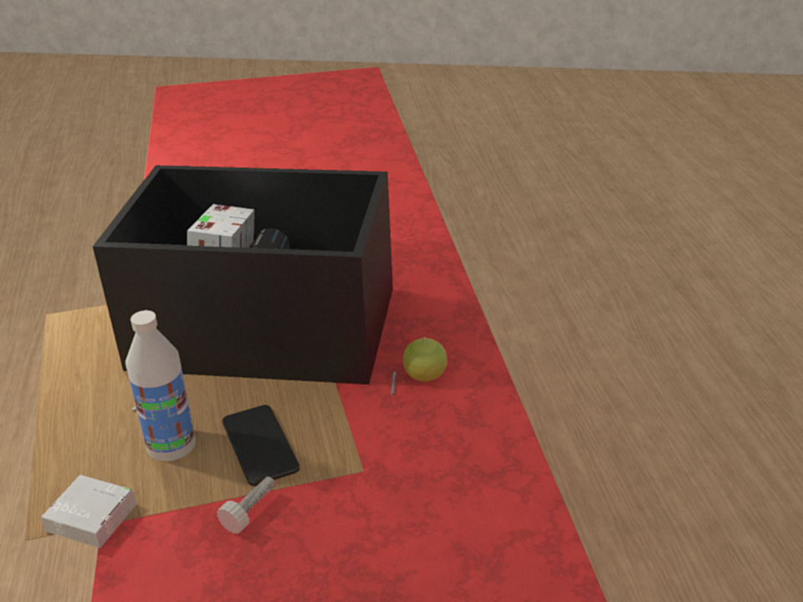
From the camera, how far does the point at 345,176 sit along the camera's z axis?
149.9 centimetres

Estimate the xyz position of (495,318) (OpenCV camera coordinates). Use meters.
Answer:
(0.292, 0.053, 2.965)

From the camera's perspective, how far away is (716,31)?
4525 millimetres

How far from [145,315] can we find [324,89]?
4.344 feet

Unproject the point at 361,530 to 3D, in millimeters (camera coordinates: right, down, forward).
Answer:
(-49, 282, 1173)

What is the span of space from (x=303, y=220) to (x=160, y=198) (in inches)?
9.12

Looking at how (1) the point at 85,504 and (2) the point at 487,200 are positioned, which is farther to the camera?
(2) the point at 487,200

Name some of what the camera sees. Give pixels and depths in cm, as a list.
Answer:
- phone (260, 445): 129.4 cm
- bottle (159, 391): 122.1 cm

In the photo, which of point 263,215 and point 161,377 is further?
point 263,215

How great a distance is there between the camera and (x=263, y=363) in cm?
141.0

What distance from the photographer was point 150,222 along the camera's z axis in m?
1.505

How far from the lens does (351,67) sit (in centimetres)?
484.7

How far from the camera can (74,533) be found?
1.163 m

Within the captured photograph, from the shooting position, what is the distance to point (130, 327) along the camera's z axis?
140.5 centimetres

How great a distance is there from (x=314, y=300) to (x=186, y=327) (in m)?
0.202

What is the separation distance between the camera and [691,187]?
11.956 ft

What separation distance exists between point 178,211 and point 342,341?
40.6 cm

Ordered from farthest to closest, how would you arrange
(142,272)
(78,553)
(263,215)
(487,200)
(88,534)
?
1. (487,200)
2. (78,553)
3. (263,215)
4. (142,272)
5. (88,534)
